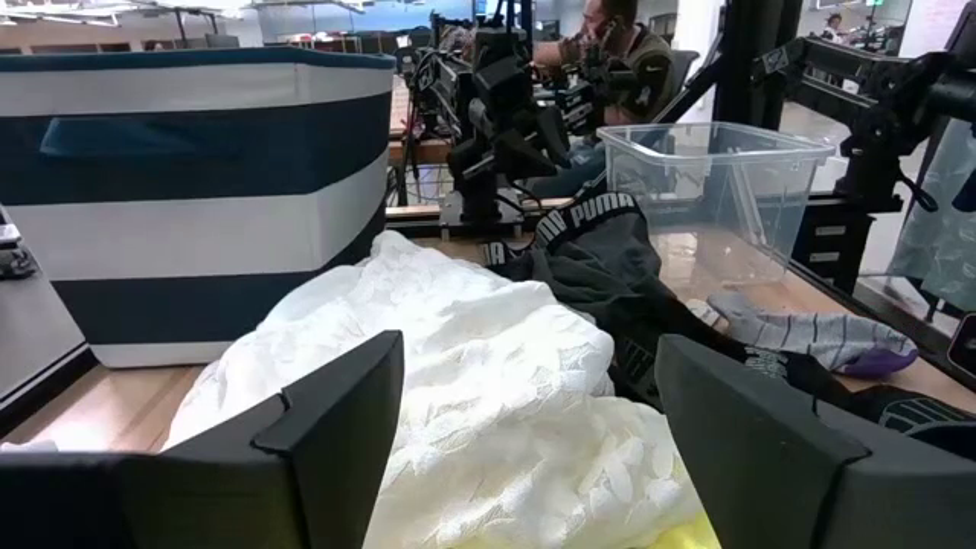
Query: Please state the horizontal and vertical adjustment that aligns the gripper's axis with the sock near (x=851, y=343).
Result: right: 28.6 cm and down: 13.3 cm
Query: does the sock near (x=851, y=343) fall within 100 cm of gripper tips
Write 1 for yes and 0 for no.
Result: 1
